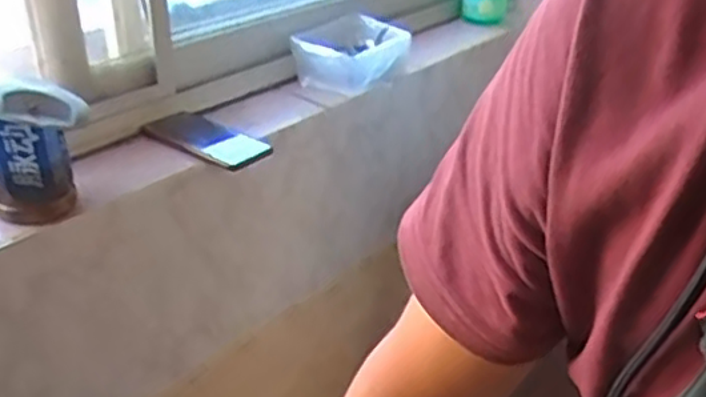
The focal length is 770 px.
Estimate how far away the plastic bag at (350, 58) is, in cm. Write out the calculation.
Opposite edges: (297, 76), (410, 33)
Real span: about 19.0 cm
Span in pixels = sqrt((410 - 297)^2 + (76 - 33)^2) = 121 px
Depth = focal length * real span / span in pixels = 770 * 19.0 / 121 = 120.9 cm
